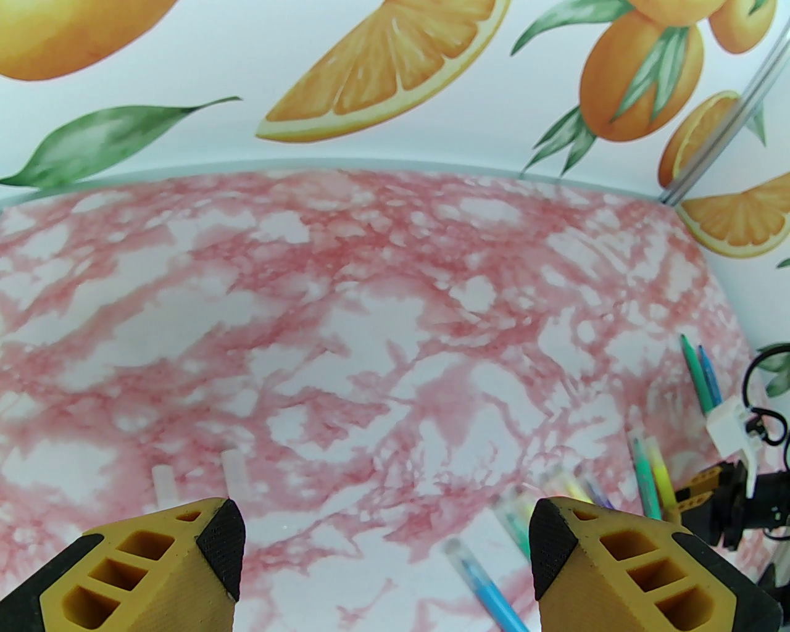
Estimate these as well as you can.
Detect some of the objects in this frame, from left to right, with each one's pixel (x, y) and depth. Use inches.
white translucent marker cap: [165, 486]; 9.1 in
white translucent marker cap: [239, 487]; 9.6 in
white translucent marker cap: [461, 558]; 10.4 in
blue marker: [466, 565]; 10.3 in
green marker: [511, 521]; 11.3 in
blue marker: [589, 481]; 12.6 in
yellow marker: [663, 484]; 12.8 in
green marker: [705, 399]; 16.2 in
blue marker: [708, 371]; 17.2 in

